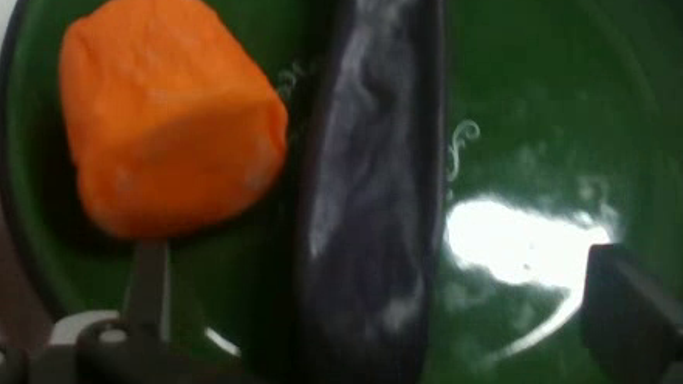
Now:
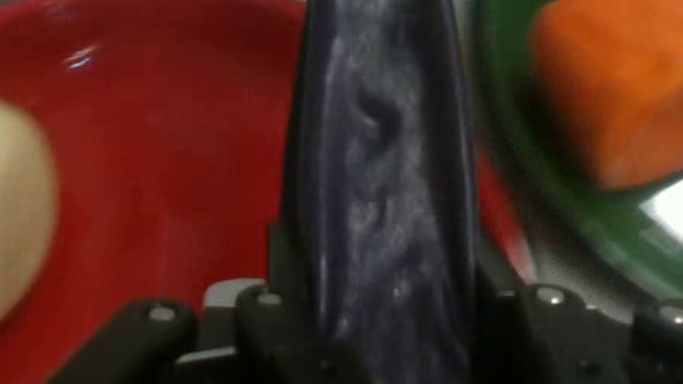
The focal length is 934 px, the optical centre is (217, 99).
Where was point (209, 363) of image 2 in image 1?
moved
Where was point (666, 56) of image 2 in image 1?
[150, 90]
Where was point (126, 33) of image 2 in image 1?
out of view
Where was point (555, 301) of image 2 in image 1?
on the gripper
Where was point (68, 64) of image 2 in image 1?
out of view
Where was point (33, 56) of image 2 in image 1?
out of view
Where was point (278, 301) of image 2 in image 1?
on the gripper
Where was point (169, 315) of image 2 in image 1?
on the gripper
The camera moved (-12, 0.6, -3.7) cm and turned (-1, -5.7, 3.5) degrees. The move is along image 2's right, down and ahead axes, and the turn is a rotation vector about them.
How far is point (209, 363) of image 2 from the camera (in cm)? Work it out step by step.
Same point in image 1: it moved, so can't triangulate
Depth ~ 13.2 cm
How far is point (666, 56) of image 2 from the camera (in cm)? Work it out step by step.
Same point in image 1: (150, 90)
Lens distortion: small
With the camera's turn undone = (150, 90) rotated by (1, 5.7, -3.5) degrees = (242, 75)
Disparity in x = 242 - 666 = -424 px
Pixels from centre = 242 - 217 = 25 px
Depth = (focal length * move right - pixels from centre * move ahead) / disparity = (934 * (-12) - 25 * (-3.7)) / (-424) = (-11208 - (-92.5)) / (-424) = -11115.5 / (-424) = 26.2 cm
